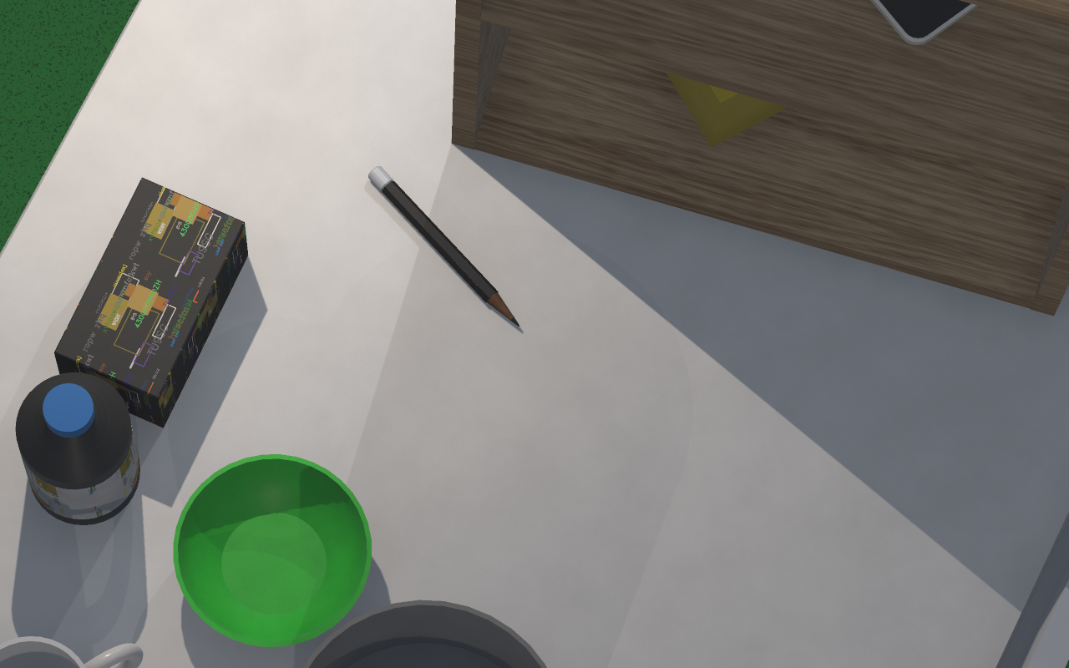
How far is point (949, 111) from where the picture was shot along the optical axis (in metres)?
2.670

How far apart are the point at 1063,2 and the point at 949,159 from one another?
18.70 inches

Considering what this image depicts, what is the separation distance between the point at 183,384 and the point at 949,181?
1.648ft

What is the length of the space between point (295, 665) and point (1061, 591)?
1.549 ft

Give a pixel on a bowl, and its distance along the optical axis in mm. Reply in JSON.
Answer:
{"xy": [272, 550], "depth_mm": 2836}

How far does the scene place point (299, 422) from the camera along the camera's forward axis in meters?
2.865

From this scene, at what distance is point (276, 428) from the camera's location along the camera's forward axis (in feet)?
9.393

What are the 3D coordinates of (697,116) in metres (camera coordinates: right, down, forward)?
(0.104, -0.138, 2.900)

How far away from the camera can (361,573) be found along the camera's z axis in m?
2.807

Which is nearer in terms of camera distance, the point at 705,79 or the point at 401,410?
the point at 705,79

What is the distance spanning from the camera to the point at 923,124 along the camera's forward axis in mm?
2667

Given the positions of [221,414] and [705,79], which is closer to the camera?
[705,79]

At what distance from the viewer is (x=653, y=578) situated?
284.2cm

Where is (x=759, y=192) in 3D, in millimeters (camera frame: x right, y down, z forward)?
(143, -90, 2901)

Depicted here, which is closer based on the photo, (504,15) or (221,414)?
(504,15)

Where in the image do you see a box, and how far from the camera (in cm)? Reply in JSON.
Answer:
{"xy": [154, 299], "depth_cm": 281.2}

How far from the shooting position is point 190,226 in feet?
9.273

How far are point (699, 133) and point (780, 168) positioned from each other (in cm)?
5.6

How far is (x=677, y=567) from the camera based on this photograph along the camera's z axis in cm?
284.5
